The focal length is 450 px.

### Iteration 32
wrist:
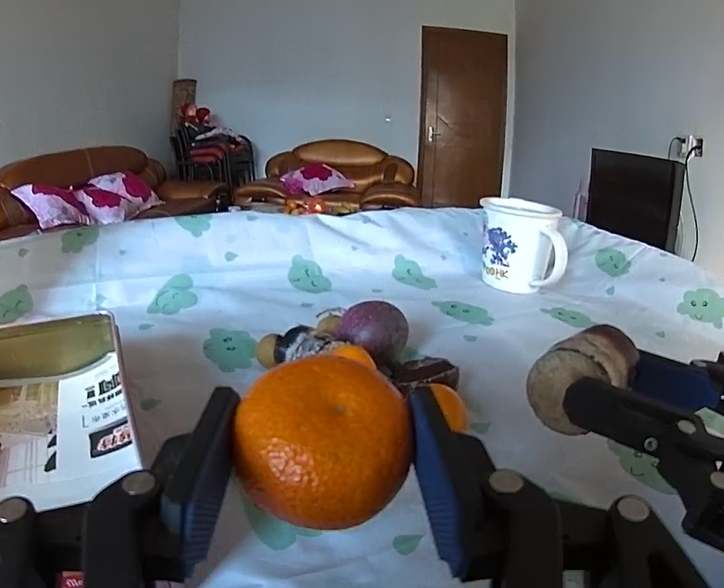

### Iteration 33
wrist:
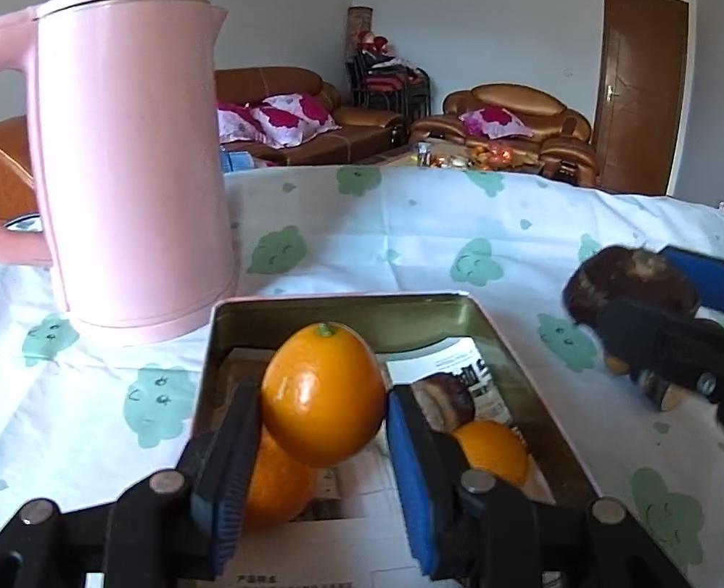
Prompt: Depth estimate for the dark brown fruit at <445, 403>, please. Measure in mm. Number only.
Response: 191

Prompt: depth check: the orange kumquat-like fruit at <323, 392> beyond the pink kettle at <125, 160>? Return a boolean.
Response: false

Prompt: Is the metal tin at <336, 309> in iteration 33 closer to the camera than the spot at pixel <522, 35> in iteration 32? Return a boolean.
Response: true

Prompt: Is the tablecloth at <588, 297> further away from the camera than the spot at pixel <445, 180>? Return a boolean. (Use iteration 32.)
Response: false

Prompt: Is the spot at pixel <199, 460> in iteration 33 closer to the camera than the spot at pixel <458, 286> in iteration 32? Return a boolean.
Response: true

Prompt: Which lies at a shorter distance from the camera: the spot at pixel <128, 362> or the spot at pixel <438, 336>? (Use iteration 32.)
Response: spot at pixel <128, 362>

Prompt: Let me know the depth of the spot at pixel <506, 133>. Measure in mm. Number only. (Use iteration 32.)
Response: 4139

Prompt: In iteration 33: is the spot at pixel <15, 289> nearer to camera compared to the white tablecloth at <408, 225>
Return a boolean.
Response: true

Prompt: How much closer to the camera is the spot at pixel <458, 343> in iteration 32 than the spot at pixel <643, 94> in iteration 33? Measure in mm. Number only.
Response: 2904

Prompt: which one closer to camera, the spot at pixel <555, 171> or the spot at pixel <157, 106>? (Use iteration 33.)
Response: spot at pixel <157, 106>

